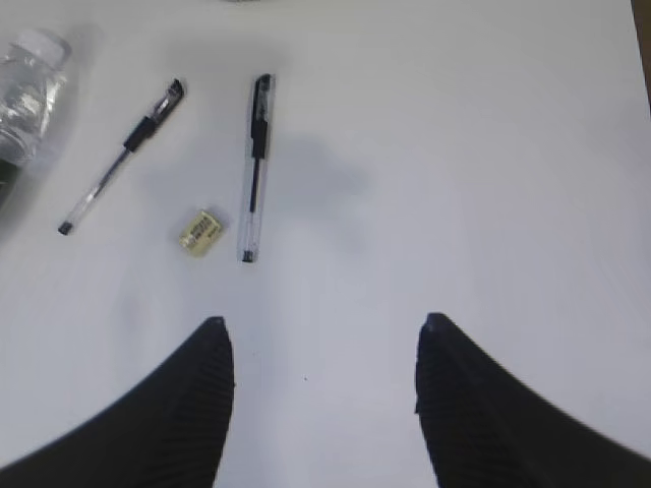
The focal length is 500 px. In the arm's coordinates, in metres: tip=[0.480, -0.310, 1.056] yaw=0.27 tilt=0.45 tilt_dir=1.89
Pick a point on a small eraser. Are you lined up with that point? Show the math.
Small eraser: pixel (199, 231)
Spot straight below the gripper: (324, 265)
Offset right in the image ≈ -0.096 m
Offset up in the image ≈ 0.028 m
Image right, in the arm's axes = (cos(yaw), sin(yaw)) = (cos(0.27), sin(0.27)) = (0.964, 0.267)
Image up, in the arm's axes = (-sin(yaw), cos(yaw)) = (-0.267, 0.964)
Move = offset right * image right + offset up * image up = -0.096 * (0.964, 0.267) + 0.028 * (-0.267, 0.964) = (-0.100, 0.001) m
Target = tip + move = (0.480, -0.310) + (-0.100, 0.001) = (0.380, -0.309) m
Distance to move = sqrt((-0.100)^2 + 0.001^2) = 0.100 m
Lined up (within 0.02 m)? 0.100 >= 0.02, so no
